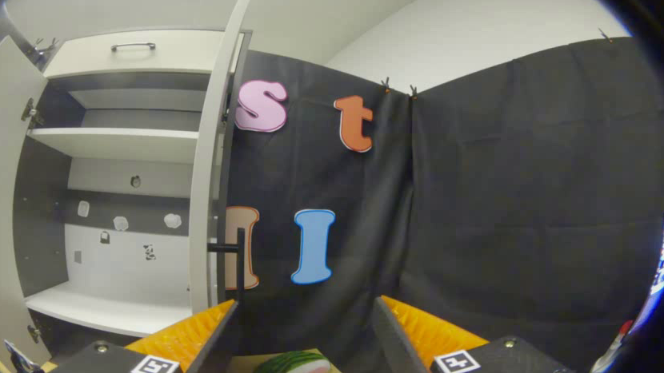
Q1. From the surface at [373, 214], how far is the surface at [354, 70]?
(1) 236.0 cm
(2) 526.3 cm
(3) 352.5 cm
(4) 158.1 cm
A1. 4

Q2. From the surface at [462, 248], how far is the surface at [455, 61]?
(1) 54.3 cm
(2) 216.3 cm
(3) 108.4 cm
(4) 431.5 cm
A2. 3

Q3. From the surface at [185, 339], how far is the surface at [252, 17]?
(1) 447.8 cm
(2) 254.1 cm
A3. 2

